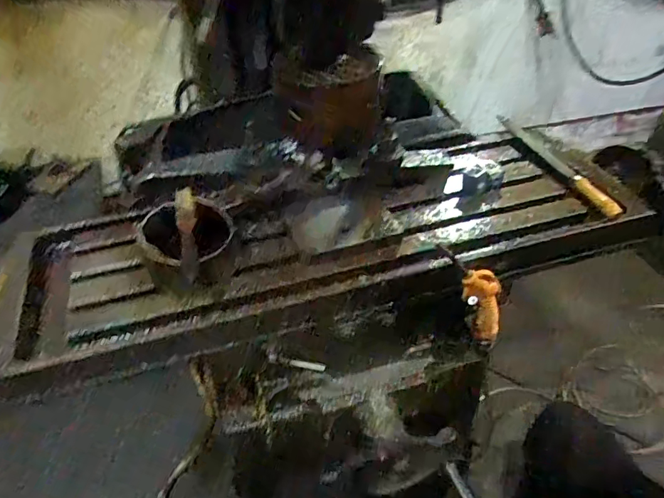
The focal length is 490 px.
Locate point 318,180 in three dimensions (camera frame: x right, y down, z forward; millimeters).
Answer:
(-18, -88, 634)

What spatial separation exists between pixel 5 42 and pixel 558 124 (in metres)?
2.252

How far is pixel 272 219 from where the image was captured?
2.040 ft

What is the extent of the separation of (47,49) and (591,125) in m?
2.350

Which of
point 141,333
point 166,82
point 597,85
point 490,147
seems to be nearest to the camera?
point 141,333

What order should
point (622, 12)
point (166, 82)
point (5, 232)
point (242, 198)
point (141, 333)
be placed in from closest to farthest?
point (141, 333), point (242, 198), point (5, 232), point (166, 82), point (622, 12)

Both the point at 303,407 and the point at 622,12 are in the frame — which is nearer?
the point at 303,407

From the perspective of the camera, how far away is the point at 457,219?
0.642 meters

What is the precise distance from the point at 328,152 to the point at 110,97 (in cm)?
130.8

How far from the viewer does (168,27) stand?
1456 millimetres

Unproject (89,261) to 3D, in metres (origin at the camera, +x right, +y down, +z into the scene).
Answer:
(-0.301, 0.015, 0.587)

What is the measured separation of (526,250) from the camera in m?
0.633

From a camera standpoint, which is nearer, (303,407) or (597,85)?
(303,407)

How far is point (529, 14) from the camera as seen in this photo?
170.1cm

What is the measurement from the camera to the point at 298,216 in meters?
0.628

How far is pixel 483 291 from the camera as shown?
1.962 ft

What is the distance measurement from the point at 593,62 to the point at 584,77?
0.062 m

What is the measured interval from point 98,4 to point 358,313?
4.448 ft

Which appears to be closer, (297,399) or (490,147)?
(297,399)

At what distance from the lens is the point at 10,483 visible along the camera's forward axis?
125.2cm

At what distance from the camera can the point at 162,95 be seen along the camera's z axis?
171.3 cm

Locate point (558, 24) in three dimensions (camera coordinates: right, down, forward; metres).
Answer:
(0.811, -0.805, 1.793)

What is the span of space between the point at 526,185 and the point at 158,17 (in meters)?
1.241
